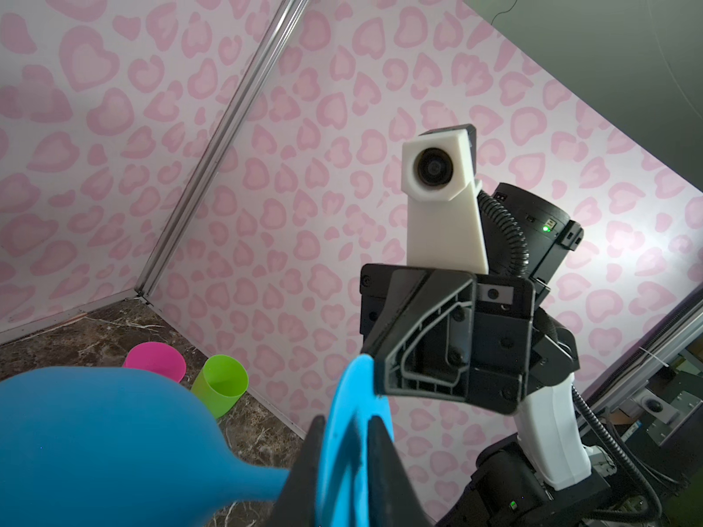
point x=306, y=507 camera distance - 6.0 cm
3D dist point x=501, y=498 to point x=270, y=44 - 84.1 cm
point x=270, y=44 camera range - 62.6 cm
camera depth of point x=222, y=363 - 53.8 cm
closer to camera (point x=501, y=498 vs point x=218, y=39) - Point x=501, y=498
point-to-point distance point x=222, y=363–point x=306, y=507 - 54.4 cm
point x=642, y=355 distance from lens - 64.3 cm
